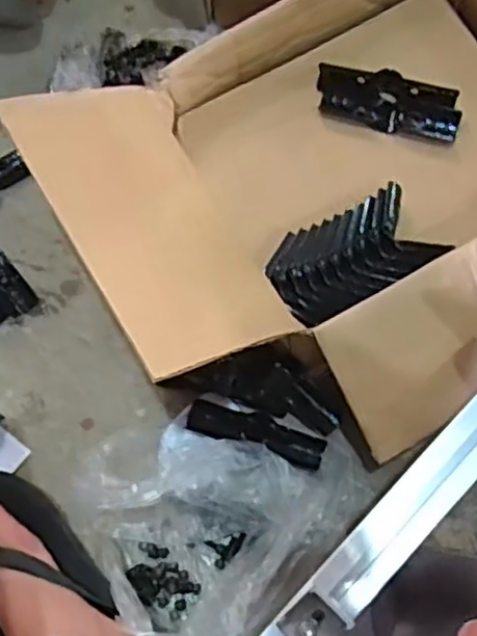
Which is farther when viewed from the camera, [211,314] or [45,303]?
[45,303]

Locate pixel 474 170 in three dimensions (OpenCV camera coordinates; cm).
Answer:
(21.5, -13.3, 66.5)

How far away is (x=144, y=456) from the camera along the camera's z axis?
2.192ft

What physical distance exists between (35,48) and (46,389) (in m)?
0.390

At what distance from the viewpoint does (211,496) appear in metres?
0.615

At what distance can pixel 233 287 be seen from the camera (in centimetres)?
58.1

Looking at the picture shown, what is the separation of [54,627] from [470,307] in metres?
0.418

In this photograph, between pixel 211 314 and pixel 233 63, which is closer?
pixel 211 314

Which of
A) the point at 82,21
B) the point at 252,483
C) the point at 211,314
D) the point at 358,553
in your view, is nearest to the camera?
the point at 358,553

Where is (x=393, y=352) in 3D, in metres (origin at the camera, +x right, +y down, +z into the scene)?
(0.127, 0.029, 0.586)

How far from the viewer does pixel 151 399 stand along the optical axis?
69.9 centimetres

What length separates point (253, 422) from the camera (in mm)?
660

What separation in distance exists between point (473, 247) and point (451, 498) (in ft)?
0.668

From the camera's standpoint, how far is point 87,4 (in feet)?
2.865

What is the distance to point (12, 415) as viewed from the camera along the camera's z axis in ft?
2.319

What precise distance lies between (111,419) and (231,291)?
207 millimetres

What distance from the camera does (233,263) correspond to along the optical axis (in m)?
0.600

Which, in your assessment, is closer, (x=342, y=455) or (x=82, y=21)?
(x=342, y=455)

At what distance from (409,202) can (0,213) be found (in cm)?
42.1

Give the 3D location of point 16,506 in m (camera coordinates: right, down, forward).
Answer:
(-0.193, 0.165, 0.627)

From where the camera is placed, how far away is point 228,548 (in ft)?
2.104

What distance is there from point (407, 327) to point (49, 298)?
0.372 m

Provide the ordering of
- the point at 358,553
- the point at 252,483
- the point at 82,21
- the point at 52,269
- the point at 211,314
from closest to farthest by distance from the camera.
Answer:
the point at 358,553, the point at 211,314, the point at 252,483, the point at 52,269, the point at 82,21
